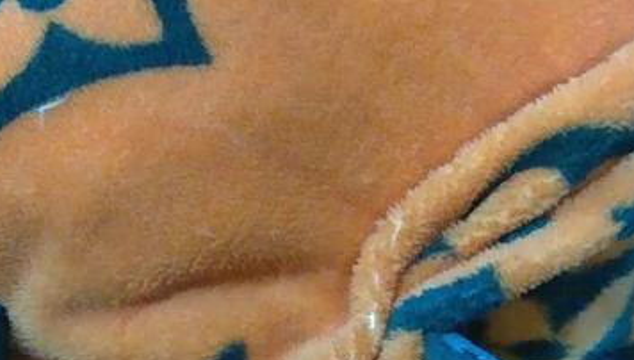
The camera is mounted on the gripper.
The picture puts the spot at 458,11 at a depth of 15.8 centimetres.
The vector from the spot at 303,193 to the spot at 154,179 has a length of 2.7 centimetres.
Along the camera's viewing axis, the spot at 154,179 is 12.9 centimetres out.
Between the spot at 93,307 and the spot at 260,70, the distance is 5.1 centimetres.
